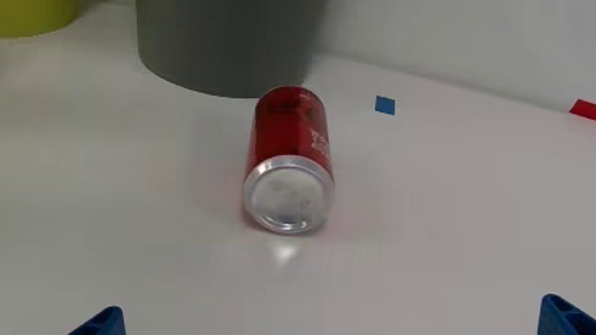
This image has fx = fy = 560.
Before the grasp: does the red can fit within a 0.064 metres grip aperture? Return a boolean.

True

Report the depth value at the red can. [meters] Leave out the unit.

0.309

